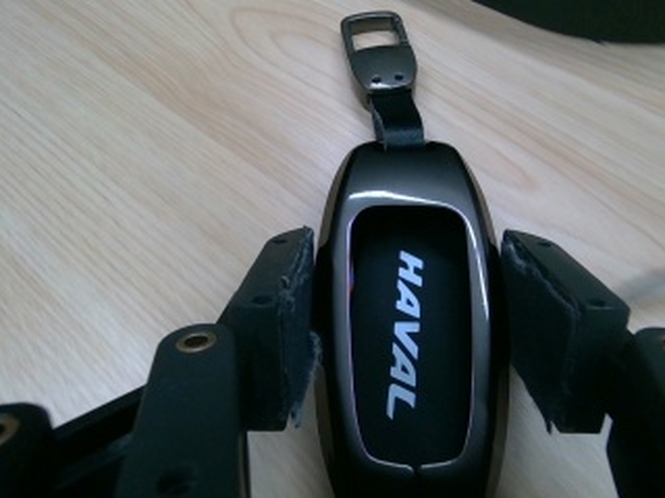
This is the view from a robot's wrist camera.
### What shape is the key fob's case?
It is a long, rounded oval.

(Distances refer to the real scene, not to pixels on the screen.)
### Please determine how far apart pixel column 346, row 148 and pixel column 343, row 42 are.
Approximately 4.1 centimetres.

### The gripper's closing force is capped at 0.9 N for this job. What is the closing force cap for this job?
0.9 N

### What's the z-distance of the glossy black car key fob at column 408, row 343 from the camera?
Approximately 8.2 centimetres.

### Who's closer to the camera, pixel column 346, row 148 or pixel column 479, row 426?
Pixel column 479, row 426.

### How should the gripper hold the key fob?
Grip it gently by its two long sides so the glossy case doesn't get scratched.

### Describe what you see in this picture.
A robot gripper's two black jaws are on either side of a glossy dark car key fob with a strap and metal clip, on a light wood-grain surface.

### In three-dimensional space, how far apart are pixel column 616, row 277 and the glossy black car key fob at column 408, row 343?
Approximately 6.4 centimetres.

